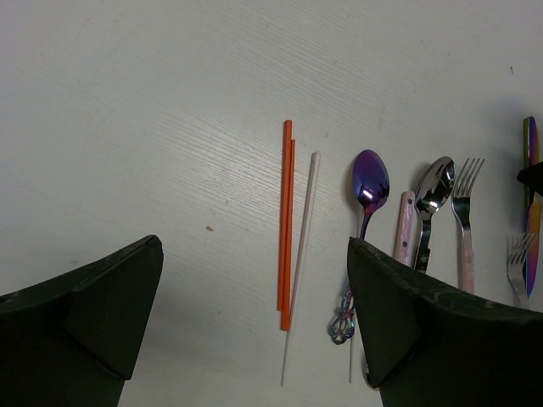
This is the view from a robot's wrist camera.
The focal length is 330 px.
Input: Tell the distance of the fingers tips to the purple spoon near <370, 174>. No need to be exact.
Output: 0.22 m
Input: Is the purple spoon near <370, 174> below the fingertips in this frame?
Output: No
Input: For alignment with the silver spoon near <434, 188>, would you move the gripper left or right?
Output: Right
